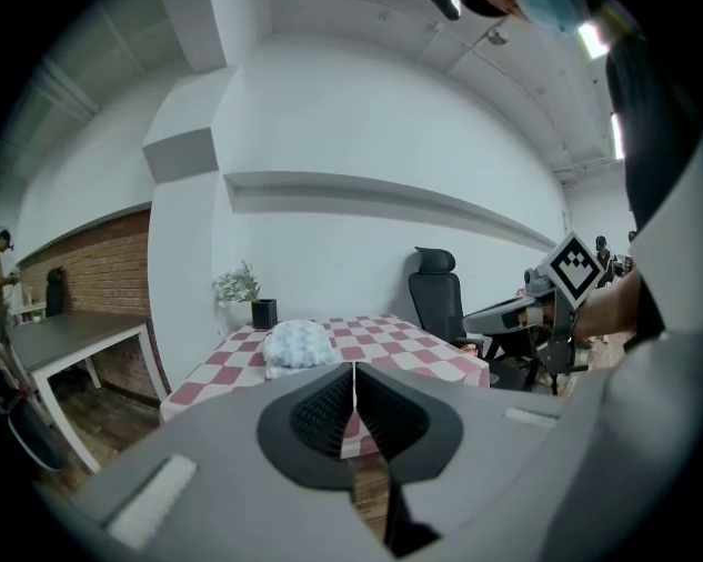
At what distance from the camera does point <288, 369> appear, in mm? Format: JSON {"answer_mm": 345}
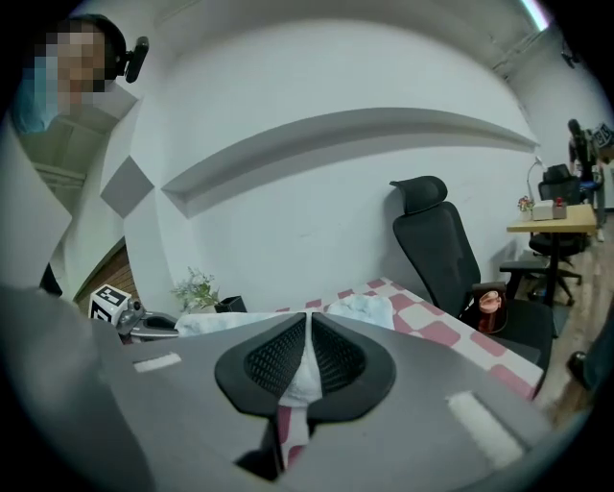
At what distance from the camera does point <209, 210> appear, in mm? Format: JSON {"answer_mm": 653}
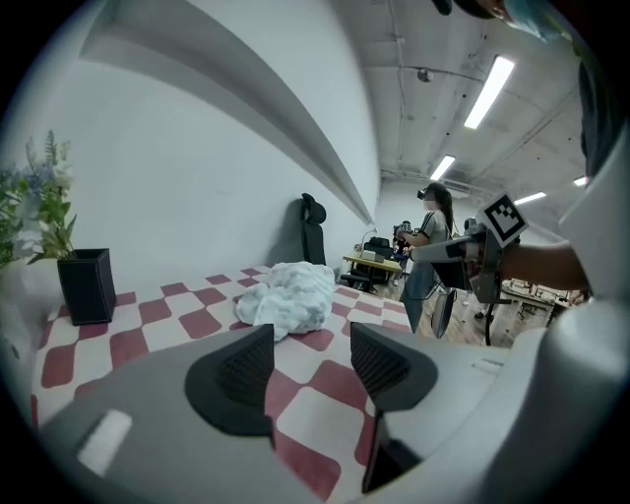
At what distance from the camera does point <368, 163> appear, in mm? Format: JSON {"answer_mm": 1990}
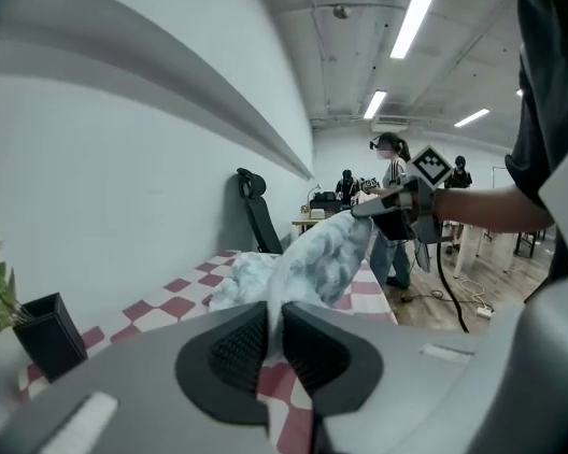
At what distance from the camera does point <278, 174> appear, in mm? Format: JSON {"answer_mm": 1672}
